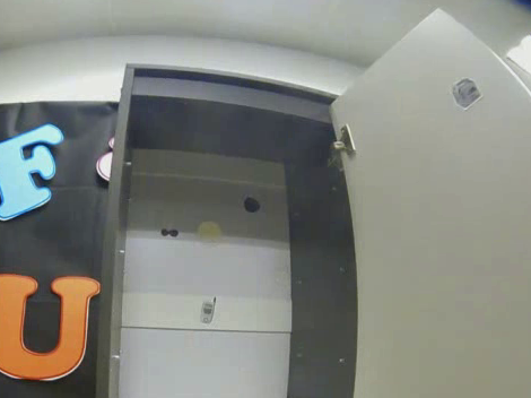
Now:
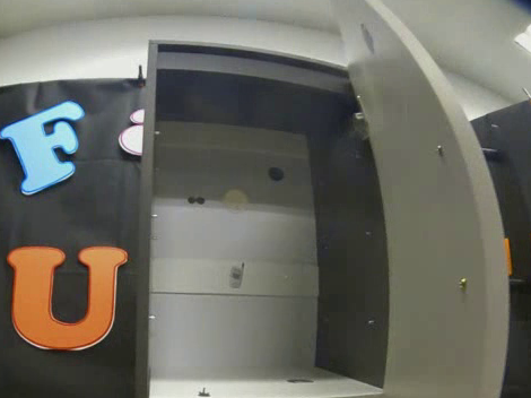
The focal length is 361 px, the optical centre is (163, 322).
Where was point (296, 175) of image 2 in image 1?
[272, 207]
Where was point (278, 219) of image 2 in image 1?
[252, 253]
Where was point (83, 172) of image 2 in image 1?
[59, 199]
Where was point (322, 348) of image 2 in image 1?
[293, 386]
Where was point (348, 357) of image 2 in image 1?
[318, 396]
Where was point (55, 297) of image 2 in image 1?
[27, 327]
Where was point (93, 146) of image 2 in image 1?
[71, 172]
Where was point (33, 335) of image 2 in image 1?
[4, 363]
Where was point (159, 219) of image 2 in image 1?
[131, 252]
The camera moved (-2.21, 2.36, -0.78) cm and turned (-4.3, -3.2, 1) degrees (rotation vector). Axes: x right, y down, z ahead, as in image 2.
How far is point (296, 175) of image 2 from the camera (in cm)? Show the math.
Same point in image 1: (272, 207)
Lens distortion: too large to triangulate
Estimated depth ≈ 70.0 cm
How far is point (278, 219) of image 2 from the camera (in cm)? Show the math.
Same point in image 1: (252, 253)
Lens distortion: too large to triangulate
Estimated depth ≈ 70.3 cm
